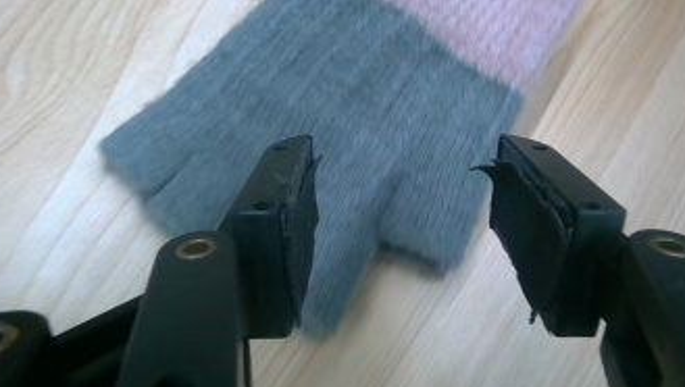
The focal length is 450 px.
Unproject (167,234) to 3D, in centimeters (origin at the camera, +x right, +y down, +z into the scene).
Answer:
(-5.9, 1.4, 15.9)

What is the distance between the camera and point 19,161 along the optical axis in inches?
6.39

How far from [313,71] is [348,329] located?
91 mm

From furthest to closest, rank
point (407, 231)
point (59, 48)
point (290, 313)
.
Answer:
point (59, 48) > point (407, 231) > point (290, 313)

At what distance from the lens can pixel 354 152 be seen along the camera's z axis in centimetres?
15.5

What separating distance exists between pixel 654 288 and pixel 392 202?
9.2cm

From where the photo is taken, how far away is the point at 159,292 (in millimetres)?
66

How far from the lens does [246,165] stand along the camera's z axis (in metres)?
0.156

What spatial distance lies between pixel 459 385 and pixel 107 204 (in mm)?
135

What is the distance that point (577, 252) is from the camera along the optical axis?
0.243 ft

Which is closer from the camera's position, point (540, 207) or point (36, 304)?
point (540, 207)

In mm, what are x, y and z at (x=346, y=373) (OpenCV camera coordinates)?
(2, 60, 151)

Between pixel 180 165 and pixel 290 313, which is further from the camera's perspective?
pixel 180 165

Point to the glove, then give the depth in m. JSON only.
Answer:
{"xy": [350, 78], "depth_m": 0.160}

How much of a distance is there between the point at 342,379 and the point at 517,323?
6.4 centimetres

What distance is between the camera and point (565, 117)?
17.3cm

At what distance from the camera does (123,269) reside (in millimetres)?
156

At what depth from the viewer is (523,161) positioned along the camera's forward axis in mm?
93
